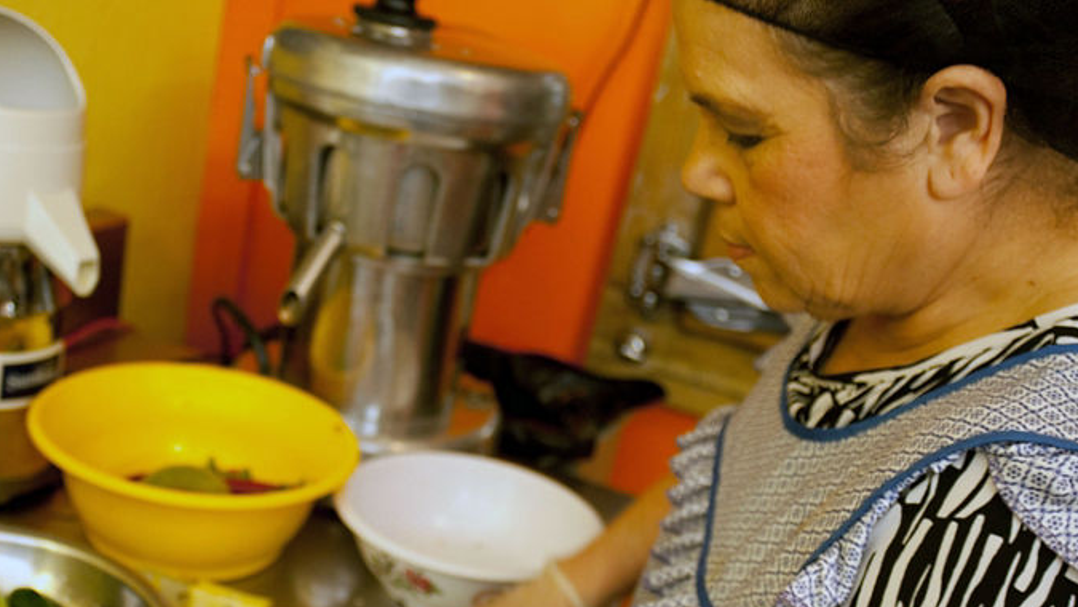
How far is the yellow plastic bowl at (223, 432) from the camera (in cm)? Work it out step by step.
Opposite edges: (35, 446), (359, 446)
Actual size ≈ 33.9 cm
Size in the image = 359 − 35 = 324 px
Focal length ≈ 1290 px
Depth = focal length × actual size ÷ size in the image = 1290 × 33.9 ÷ 324 = 135.0 cm
